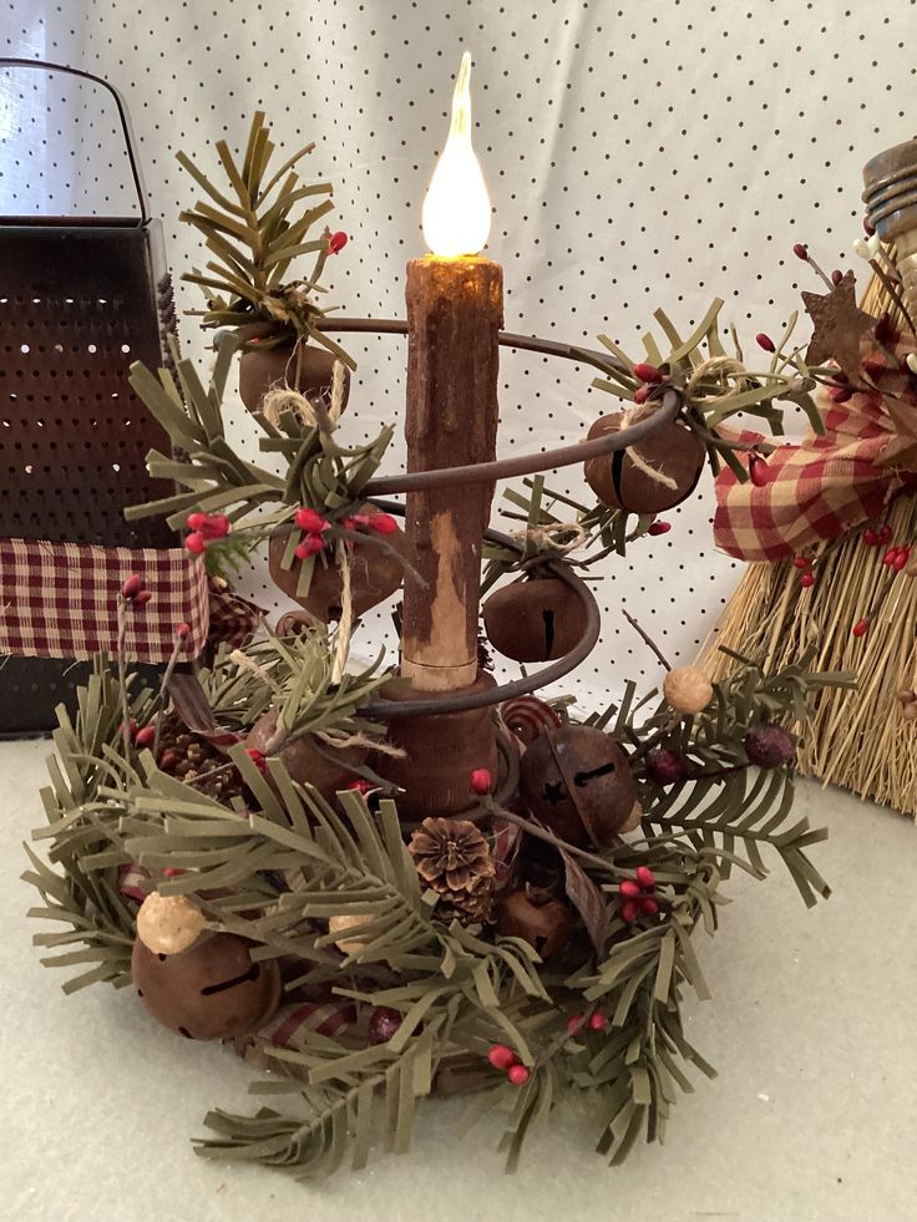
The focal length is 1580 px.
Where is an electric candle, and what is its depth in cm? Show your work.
Position in the image: (434, 446)
Edges: (440, 807), (465, 60)
Apparent size = sqrt((465 - 440)**2 + (807 - 60)**2) = 747 px
Actual size ~ 21.2 cm
Distance from the camera = focal length * actual size / apparent size = 1580 * 21.2 / 747 = 44.8 cm
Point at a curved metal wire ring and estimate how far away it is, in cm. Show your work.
Position in the image: (520, 460)
Edges: (320, 325), (669, 422)
Apparent size = sqrt((669 - 320)**2 + (422 - 325)**2) = 362 px
Actual size ~ 9.5 cm
Distance from the camera = focal length * actual size / apparent size = 1580 * 9.5 / 362 = 41.5 cm
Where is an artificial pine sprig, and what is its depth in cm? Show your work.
Position in the image: (263, 243)
Edges: (256, 113), (280, 343)
Apparent size = sqrt((280 - 256)**2 + (343 - 113)**2) = 231 px
Actual size ~ 6.9 cm
Distance from the camera = focal length * actual size / apparent size = 1580 * 6.9 / 231 = 47.2 cm
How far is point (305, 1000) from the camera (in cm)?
49.0
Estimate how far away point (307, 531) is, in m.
0.40
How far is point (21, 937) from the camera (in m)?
0.56
